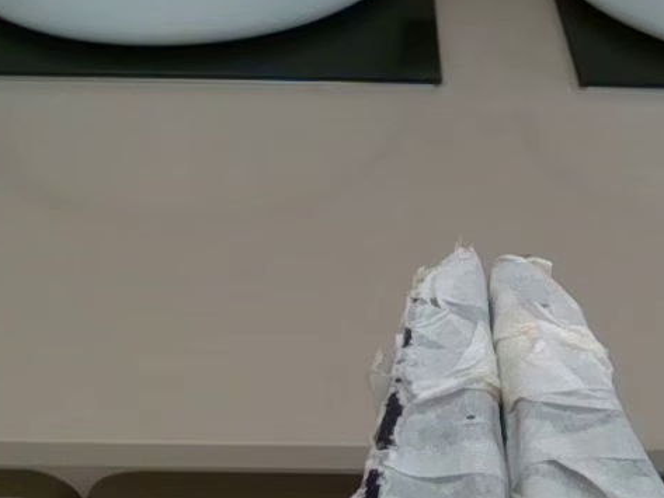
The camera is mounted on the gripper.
Operator: Give the depth of the surface at (646, 291) relative to the camera. Use inches. Answer in JSON.
Robot: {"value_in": 16.4}
Operator: Distance of the surface at (361, 249) from the lens? Use inches. Answer in JSON.
Robot: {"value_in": 17.7}
Operator: Distance of the surface at (260, 32) from the lens? Use inches. Answer in JSON.
Robot: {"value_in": 23.6}
Operator: Compute the depth of the surface at (127, 192) in camera coordinates. Use inches. Answer in JSON.
Robot: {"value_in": 19.3}
Operator: please estimate depth for the surface at (20, 14)
Use inches. Answer in JSON.
Robot: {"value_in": 23.9}
